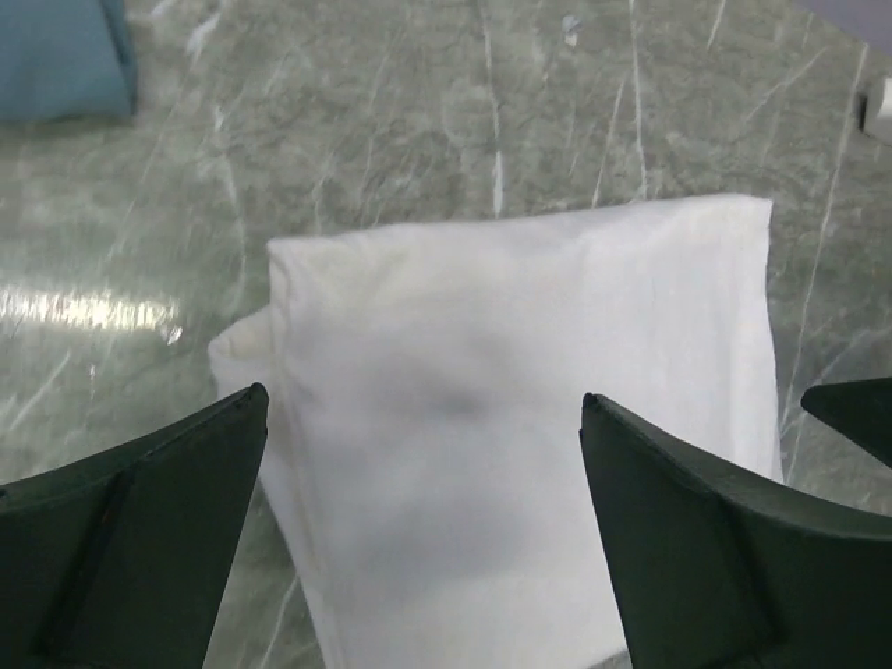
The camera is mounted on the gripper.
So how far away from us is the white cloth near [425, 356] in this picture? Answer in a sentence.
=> I'd say 23.6cm.
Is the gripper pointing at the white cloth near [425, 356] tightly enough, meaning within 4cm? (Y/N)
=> N.
